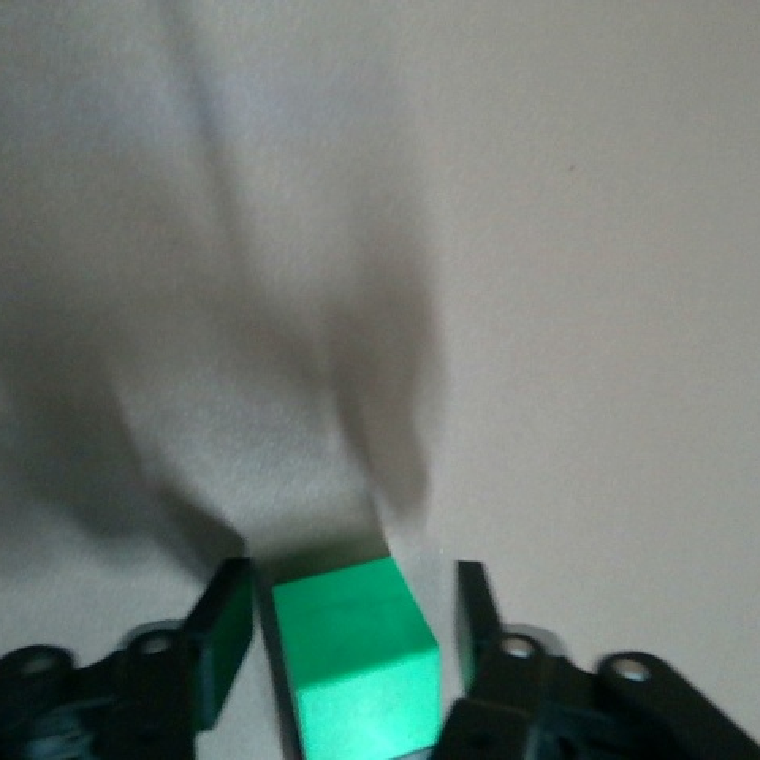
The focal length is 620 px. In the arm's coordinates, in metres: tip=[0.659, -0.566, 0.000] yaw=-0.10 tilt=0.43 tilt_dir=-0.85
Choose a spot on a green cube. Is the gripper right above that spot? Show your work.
Green cube: pixel (353, 662)
Spot straight below the gripper: (354, 618)
Gap right in the image: about -0.006 m
Gap up in the image: about 0.012 m (measured in the arm's xy plane; from this camera angle, the point appears below the landing spot)
Image right, in the arm's axes = (cos(yaw), sin(yaw)) = (cos(-0.10), sin(-0.10)) = (0.995, -0.100)
Image up, in the arm's axes = (-sin(yaw), cos(yaw)) = (0.100, 0.995)
Move = gap right * image right + gap up * image up = -0.006 * (0.995, -0.100) + 0.012 * (0.100, 0.995) = (-0.005, 0.013) m
Goal = tip + move = (0.659, -0.566) + (-0.005, 0.013) = (0.654, -0.553) m
Length of the move = sqrt((-0.005)^2 + 0.013^2) = 0.014 m
Lined up (within 0.02 m)? 0.014 < 0.02, so yes
